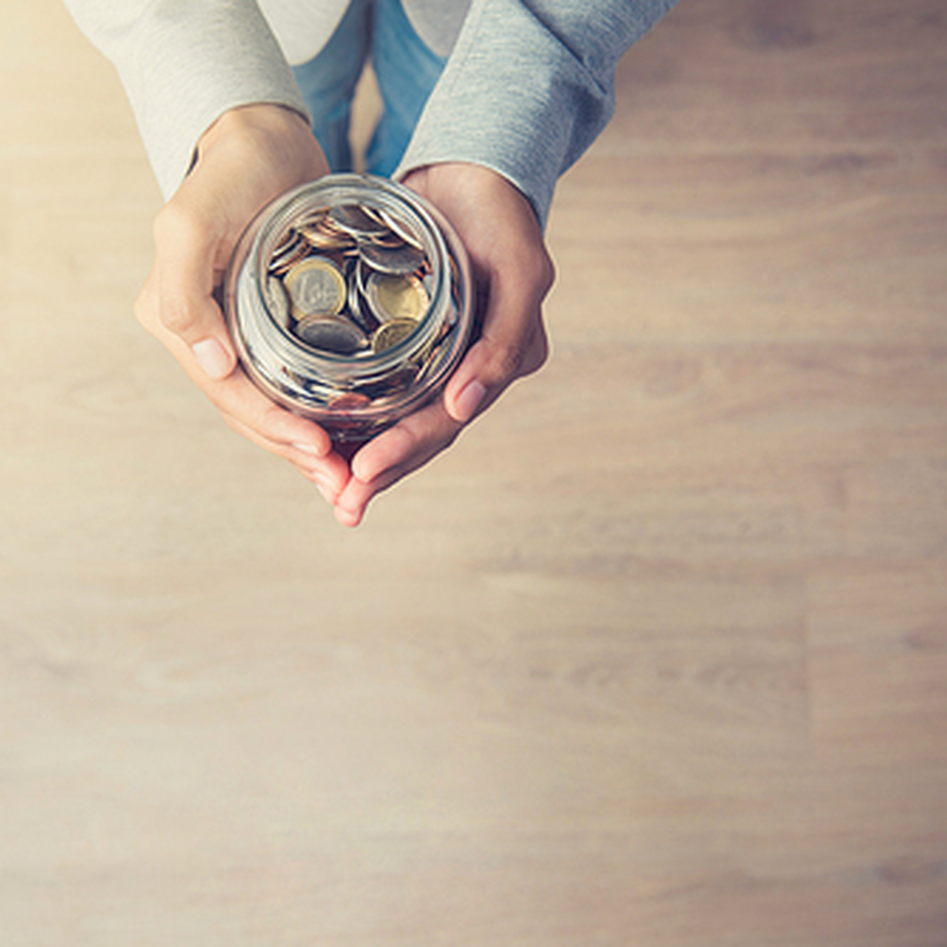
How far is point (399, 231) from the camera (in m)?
0.42
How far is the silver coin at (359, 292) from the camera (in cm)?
42.2
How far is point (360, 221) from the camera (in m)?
0.42
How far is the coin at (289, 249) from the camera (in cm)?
42.8
